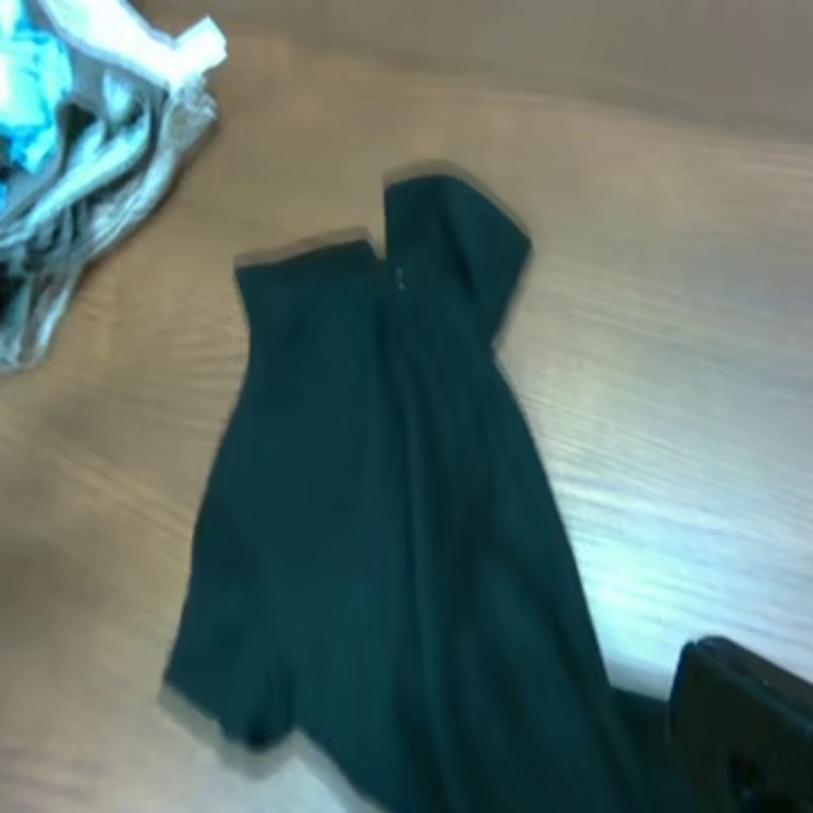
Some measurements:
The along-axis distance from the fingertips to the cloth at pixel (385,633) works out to 0.250 metres.
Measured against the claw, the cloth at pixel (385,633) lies right.
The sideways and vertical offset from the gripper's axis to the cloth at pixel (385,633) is 0.029 metres to the right and 0.218 metres down.
